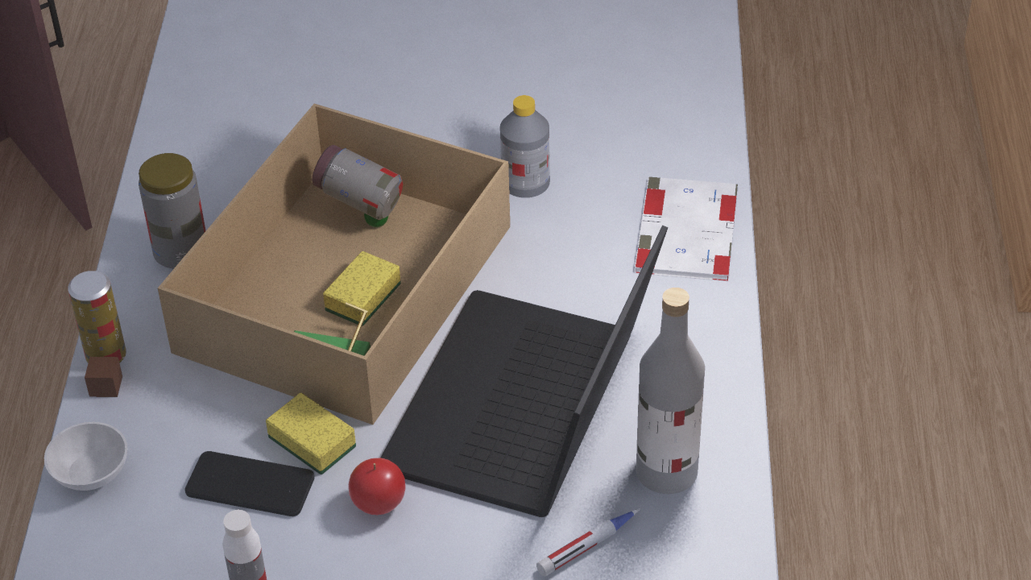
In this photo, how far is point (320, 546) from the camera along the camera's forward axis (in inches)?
92.39

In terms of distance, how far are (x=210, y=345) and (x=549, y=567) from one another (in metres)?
0.547

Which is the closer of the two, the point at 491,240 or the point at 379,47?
the point at 491,240

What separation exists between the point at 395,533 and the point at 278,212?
1.894 feet

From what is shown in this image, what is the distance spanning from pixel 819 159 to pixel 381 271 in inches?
56.95

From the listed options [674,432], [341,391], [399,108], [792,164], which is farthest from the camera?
[792,164]

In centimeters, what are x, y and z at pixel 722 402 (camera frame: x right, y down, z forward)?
(26.2, 14.2, 249.6)

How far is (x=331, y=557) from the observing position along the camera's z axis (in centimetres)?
233.5

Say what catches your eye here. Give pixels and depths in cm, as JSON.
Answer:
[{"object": "block", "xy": [103, 376], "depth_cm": 250.0}, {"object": "marker", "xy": [582, 544], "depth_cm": 232.0}]

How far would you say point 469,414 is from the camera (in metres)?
2.474

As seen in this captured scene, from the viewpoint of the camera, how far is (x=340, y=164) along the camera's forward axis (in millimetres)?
2666

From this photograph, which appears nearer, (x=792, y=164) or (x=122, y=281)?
(x=122, y=281)

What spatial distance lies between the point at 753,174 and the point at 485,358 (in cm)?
138.9

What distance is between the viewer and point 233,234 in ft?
8.628

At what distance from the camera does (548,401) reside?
8.158 feet

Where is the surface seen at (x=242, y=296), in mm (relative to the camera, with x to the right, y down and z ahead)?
(-367, 8, 2644)

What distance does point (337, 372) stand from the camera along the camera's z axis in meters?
2.440

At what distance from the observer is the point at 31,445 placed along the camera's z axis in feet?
10.995
